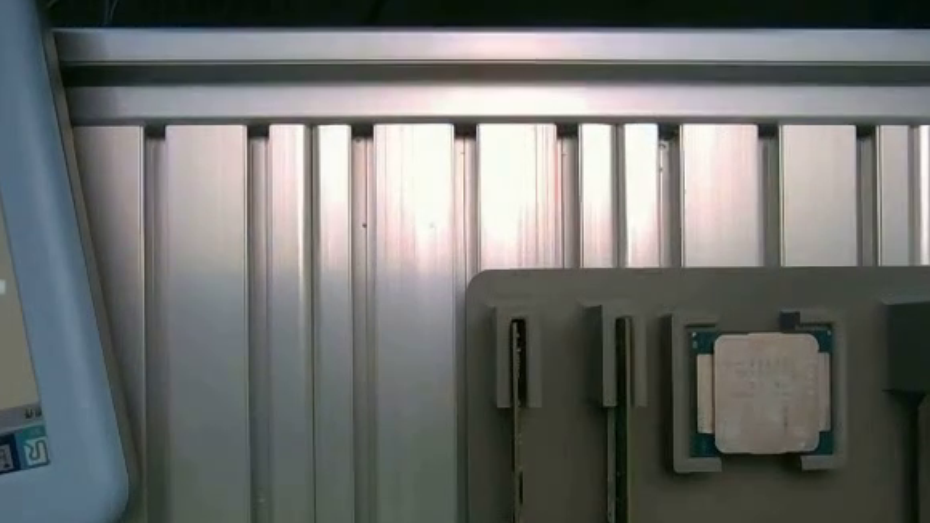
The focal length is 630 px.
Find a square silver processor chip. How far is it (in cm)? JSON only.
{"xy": [770, 393], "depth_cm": 22.5}
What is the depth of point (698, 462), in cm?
22.7
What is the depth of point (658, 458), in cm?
23.7
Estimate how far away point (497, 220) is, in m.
0.246
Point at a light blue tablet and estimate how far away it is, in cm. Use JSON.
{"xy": [36, 435], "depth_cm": 20.7}
